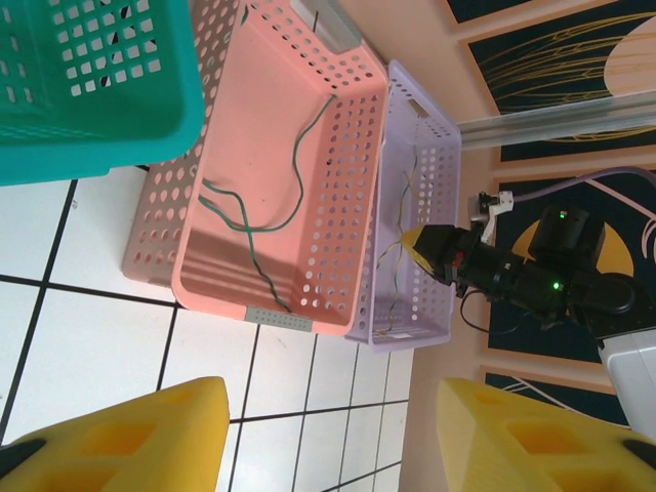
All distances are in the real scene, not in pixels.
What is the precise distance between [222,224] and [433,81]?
49.6 cm

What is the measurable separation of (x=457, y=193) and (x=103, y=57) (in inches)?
21.11

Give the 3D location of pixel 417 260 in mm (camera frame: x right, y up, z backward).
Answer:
(120, -16, -533)

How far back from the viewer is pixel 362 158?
447 mm

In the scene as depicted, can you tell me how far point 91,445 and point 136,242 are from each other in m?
0.25

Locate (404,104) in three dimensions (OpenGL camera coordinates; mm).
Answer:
(108, 199, -559)

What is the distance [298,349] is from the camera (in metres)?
0.47

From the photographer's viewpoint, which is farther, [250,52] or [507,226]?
[507,226]

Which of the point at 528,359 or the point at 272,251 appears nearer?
the point at 272,251

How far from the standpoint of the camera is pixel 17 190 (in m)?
0.25

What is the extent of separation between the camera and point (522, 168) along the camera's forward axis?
751mm

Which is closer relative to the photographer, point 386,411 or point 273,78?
point 273,78

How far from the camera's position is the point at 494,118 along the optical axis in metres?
0.77

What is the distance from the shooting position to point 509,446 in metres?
0.06

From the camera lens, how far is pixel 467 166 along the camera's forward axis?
0.81 metres

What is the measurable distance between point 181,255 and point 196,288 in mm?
110

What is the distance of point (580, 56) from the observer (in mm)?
585

